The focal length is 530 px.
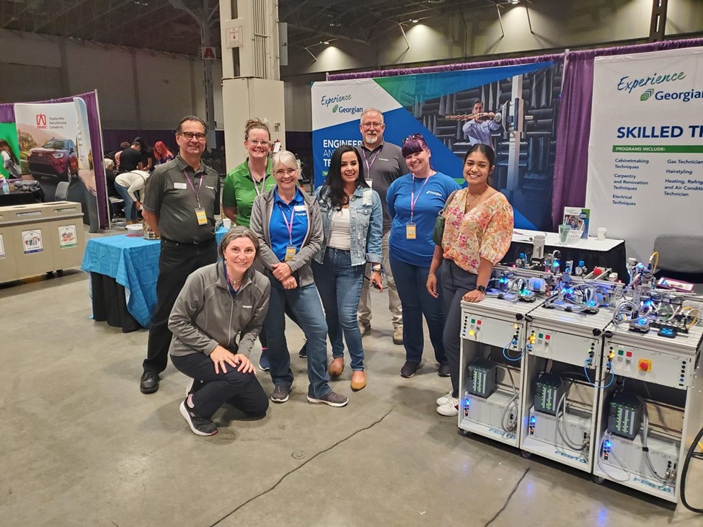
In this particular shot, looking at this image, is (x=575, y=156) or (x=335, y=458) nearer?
(x=335, y=458)

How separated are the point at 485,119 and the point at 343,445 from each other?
3449 millimetres

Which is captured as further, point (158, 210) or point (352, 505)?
point (158, 210)

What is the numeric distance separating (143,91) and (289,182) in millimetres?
17530

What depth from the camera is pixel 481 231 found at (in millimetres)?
2543

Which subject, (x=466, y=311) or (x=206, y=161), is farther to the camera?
(x=206, y=161)

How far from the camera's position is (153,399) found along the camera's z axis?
124 inches

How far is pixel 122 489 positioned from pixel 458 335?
1680 mm

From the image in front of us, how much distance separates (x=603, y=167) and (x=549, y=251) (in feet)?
2.86

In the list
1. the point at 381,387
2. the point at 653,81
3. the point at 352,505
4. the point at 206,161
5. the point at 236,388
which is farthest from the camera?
the point at 206,161

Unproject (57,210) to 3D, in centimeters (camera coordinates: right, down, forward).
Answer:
(-321, -58, 584)

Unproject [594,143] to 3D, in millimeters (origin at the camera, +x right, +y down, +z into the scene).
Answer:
(1944, -958, 4277)

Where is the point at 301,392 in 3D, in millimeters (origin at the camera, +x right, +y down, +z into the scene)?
(-299, 763, 3162)

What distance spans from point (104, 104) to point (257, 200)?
16.6 meters

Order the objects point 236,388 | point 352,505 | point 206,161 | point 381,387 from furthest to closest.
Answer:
point 206,161 → point 381,387 → point 236,388 → point 352,505

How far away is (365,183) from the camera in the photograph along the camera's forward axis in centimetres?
309

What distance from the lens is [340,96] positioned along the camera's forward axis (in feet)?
19.7

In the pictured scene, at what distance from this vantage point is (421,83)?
17.6ft

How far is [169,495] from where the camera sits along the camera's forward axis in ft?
7.38

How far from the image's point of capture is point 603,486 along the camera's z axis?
2.27 m

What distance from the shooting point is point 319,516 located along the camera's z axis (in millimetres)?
2107

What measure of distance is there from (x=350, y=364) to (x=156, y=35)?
653 inches

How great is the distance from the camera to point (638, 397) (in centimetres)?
227
